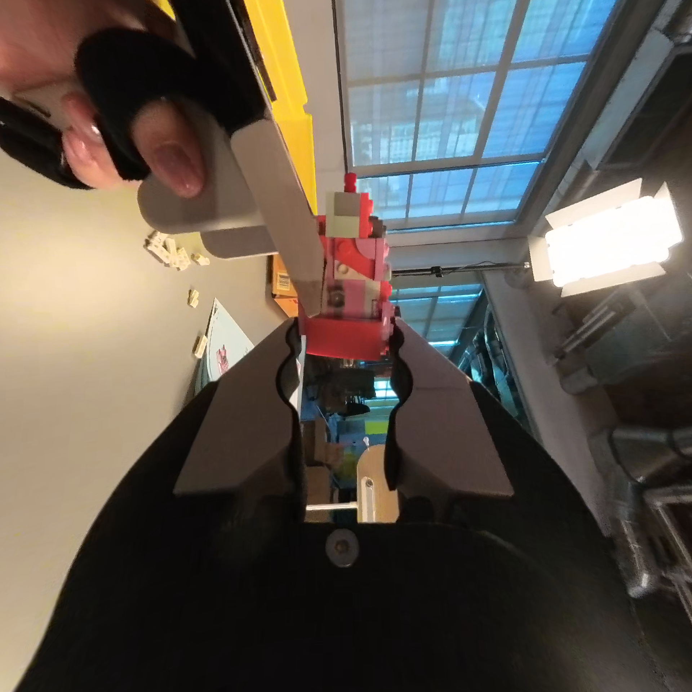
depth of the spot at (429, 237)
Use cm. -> 376.2 cm
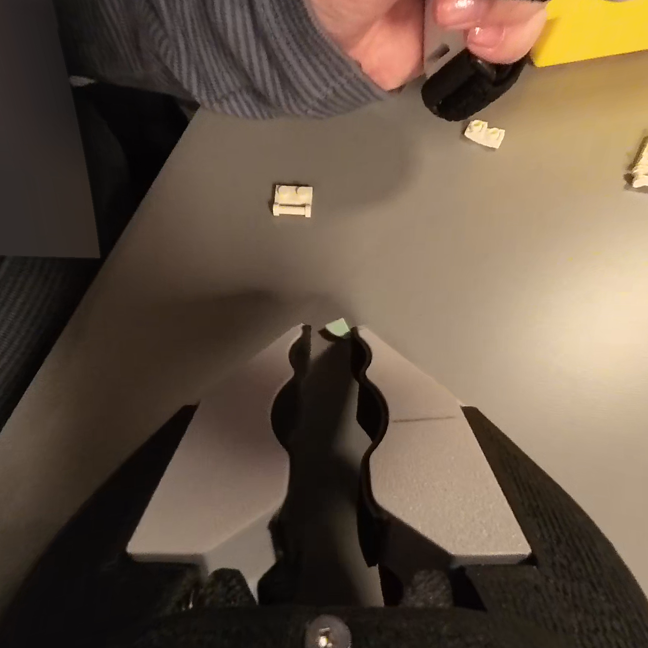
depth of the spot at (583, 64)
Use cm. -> 21.2 cm
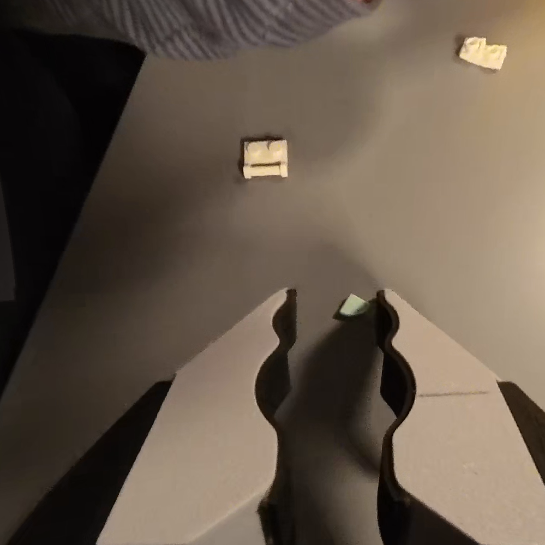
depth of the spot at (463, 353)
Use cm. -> 9.6 cm
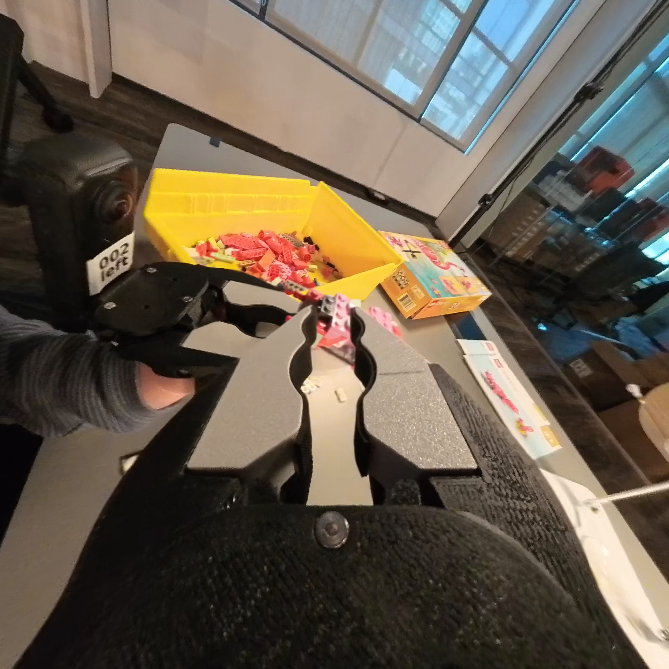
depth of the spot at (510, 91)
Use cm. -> 271.0 cm
